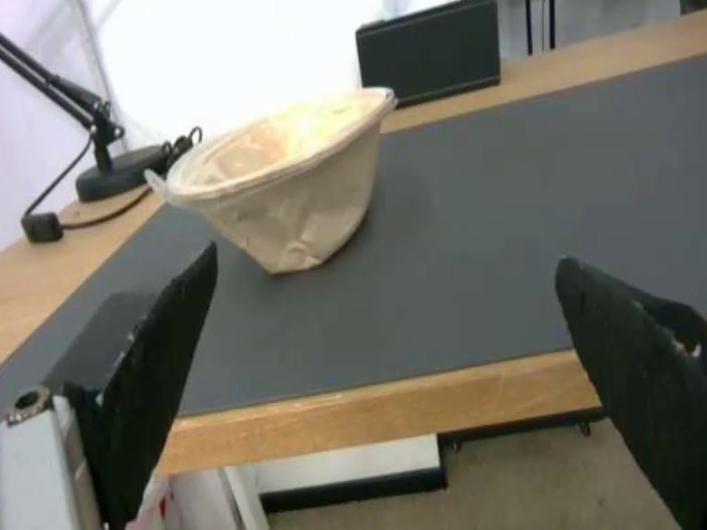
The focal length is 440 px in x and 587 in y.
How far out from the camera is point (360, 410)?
0.699 feet

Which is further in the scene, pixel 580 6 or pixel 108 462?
pixel 580 6

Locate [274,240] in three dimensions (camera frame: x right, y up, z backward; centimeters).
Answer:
(-5.1, 1.2, -28.5)

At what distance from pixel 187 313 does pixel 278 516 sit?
1.194 metres

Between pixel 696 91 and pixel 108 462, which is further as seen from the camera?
pixel 696 91

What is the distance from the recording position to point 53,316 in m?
0.351

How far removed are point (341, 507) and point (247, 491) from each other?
246 millimetres

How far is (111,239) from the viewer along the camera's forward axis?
479 millimetres

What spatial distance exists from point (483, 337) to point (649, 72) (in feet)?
1.421

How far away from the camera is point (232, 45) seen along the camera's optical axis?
0.798 m

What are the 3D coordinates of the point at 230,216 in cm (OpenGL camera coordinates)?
(-7.3, 2.1, -26.3)

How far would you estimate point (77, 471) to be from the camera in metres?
0.072

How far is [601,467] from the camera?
107.3cm

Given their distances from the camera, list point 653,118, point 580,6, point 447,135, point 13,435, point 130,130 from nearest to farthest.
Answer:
point 13,435 → point 653,118 → point 447,135 → point 130,130 → point 580,6

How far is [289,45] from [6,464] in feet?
2.596

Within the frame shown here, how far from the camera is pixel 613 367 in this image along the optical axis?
0.101 meters

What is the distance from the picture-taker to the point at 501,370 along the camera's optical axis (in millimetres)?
202

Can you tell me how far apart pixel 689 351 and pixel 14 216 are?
110.1 cm

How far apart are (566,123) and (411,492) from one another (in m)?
0.904

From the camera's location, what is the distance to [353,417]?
0.215m

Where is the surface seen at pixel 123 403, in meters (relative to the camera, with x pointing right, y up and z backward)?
(-0.044, -0.020, -0.084)

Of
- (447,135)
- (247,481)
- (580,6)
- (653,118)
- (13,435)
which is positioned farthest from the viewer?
(580,6)

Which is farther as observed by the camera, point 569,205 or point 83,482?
point 569,205
